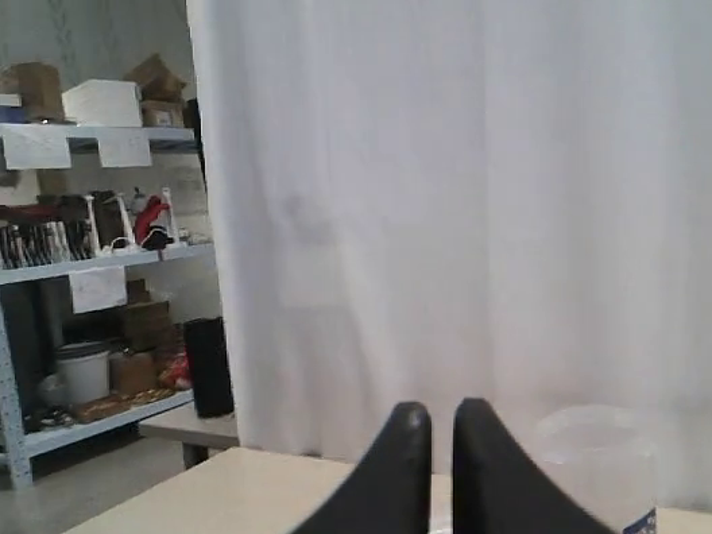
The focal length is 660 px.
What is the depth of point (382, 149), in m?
0.80
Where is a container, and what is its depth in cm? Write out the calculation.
Position in the image: (84, 363)
Opposite edges: (82, 343), (82, 403)
Size in pixels = 403 - 343 = 60 px
Real size ≈ 33.6 cm
Distance = focal length * real size / size in pixels = 660 * 33.6 / 60 = 369.6 cm
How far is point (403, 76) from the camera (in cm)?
76.4
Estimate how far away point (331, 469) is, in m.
0.92
